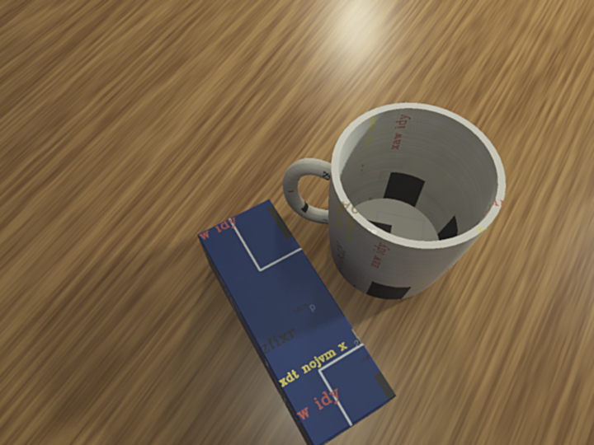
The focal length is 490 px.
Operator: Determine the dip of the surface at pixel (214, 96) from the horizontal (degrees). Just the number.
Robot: 0
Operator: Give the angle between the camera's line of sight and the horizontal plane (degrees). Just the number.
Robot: 63
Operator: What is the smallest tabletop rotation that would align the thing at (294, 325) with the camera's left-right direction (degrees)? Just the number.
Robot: 60
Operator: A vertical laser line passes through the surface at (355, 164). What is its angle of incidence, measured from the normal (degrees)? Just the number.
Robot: 87
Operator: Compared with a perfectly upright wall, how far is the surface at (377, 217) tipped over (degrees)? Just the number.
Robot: 90
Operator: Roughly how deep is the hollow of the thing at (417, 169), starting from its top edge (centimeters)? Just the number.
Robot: 10
